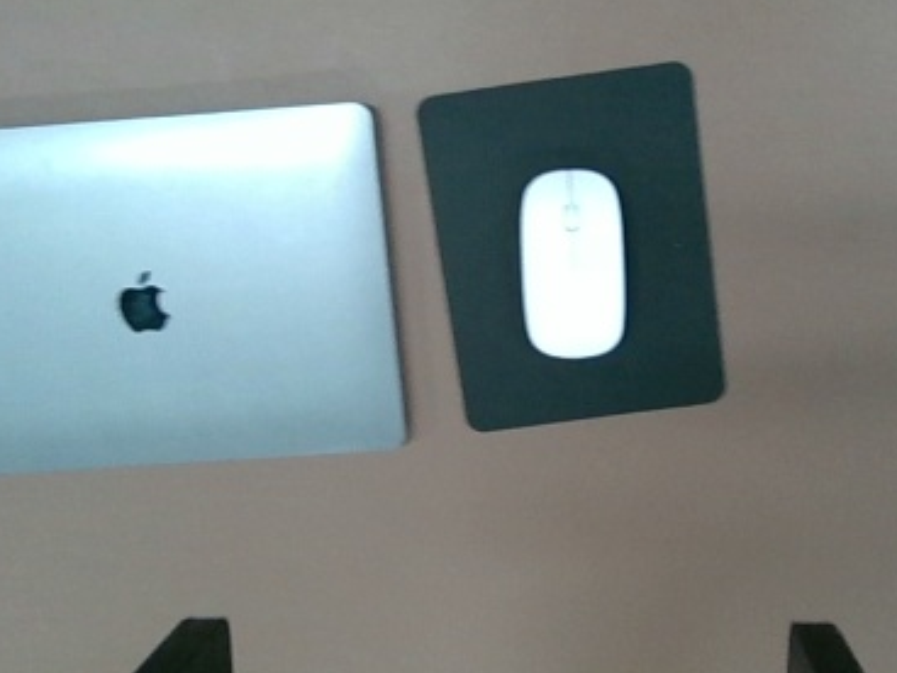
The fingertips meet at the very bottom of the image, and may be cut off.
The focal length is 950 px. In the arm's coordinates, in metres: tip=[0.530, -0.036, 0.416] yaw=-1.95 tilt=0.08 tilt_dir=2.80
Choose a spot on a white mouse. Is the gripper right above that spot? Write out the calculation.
White mouse: pixel (569, 218)
Spot straight below the gripper: (549, 304)
Gap right in the picture ≈ 0.013 m
Gap up in the picture ≈ 0.051 m
Picture right, in the arm's axes = (cos(yaw), sin(yaw)) = (cos(-1.95), sin(-1.95)) = (-0.370, -0.929)
Picture up, in the arm's axes = (-sin(yaw), cos(yaw)) = (0.929, -0.370)
Move = gap right * picture right + gap up * picture up = 0.013 * (-0.370, -0.929) + 0.051 * (0.929, -0.370) = (0.043, -0.031) m
Goal = tip + move = (0.530, -0.036) + (0.043, -0.031) = (0.573, -0.067) m
Distance to move = sqrt(0.043^2 + (-0.031)^2) = 0.053 m
Lined up (within 0.02 m)? 0.053 >= 0.02, so no
